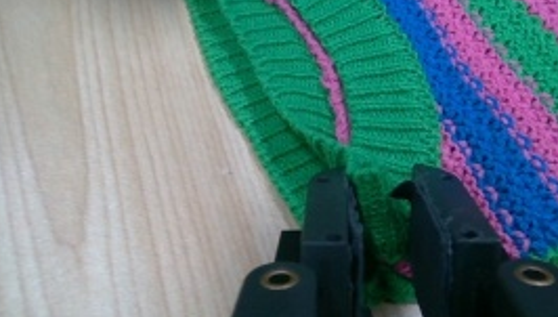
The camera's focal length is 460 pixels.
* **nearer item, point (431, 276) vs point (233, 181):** point (431, 276)
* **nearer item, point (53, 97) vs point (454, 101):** point (454, 101)
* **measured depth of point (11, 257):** 112 millimetres
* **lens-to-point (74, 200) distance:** 118 millimetres
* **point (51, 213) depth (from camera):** 117 millimetres
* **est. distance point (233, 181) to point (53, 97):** 55 millimetres
